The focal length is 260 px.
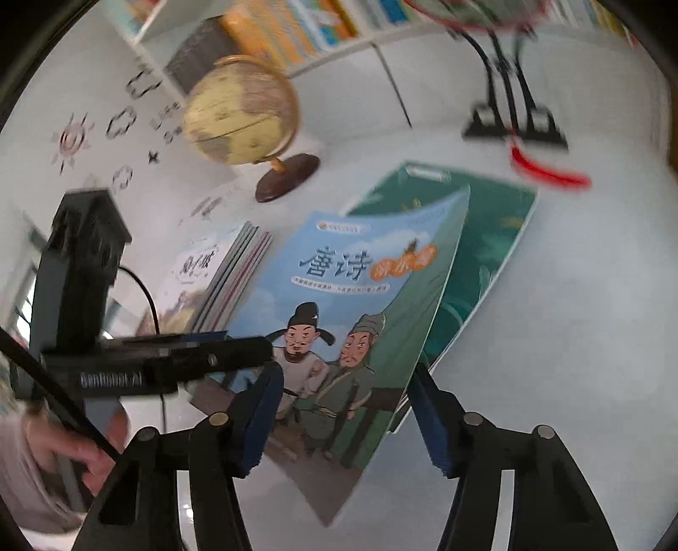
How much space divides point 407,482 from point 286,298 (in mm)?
155

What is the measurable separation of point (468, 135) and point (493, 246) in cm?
23.2

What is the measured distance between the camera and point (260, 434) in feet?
0.255

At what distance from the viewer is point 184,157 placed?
4.491ft

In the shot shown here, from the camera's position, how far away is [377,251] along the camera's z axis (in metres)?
0.195

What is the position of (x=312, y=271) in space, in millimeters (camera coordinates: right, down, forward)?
(-25, -22, 207)

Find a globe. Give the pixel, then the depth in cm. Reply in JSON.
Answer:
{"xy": [242, 110], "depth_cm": 26.4}

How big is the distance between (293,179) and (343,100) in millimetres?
179

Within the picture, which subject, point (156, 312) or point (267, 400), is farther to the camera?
point (156, 312)

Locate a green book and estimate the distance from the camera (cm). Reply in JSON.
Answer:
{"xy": [492, 237], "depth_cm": 17.0}

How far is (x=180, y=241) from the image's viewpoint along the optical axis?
56.6cm

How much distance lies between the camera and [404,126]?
38.0 cm

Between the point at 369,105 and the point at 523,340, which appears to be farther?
the point at 369,105

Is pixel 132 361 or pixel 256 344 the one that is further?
pixel 256 344

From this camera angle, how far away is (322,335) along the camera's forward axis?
0.169 metres

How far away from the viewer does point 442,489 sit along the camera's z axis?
0.362 ft

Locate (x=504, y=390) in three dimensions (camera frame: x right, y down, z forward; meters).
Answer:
(0.097, 0.054, 0.127)

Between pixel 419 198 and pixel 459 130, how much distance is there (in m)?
0.208

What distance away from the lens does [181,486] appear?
17.2cm
